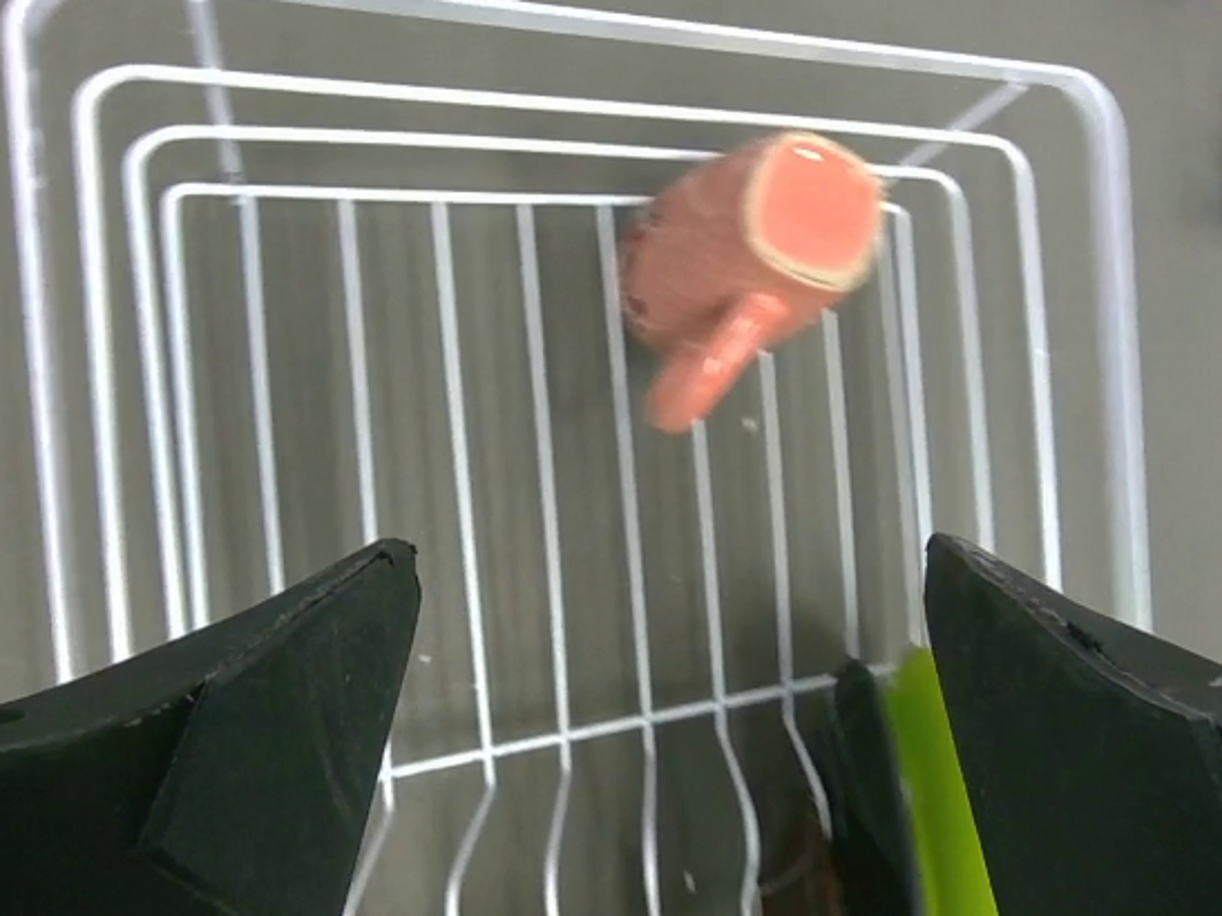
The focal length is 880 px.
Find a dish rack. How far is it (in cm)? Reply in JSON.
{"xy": [309, 338], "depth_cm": 29.5}
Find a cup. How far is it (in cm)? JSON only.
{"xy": [762, 237], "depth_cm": 24.2}
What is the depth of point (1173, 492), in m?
0.463
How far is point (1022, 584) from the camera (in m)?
0.119
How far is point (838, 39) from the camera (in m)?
0.382
